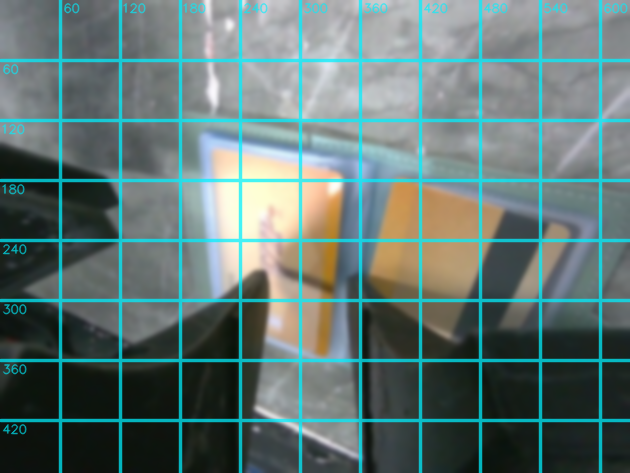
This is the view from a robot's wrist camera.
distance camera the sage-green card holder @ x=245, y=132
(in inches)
6.0 inches
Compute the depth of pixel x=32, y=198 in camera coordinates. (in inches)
4.7 inches
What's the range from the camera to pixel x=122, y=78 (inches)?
6.5 inches
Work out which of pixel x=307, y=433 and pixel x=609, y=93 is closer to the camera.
Pixel x=609, y=93
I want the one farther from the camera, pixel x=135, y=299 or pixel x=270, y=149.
Pixel x=135, y=299
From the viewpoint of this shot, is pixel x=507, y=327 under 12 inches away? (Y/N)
Y
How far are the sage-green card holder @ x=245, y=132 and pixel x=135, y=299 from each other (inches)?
5.5 inches
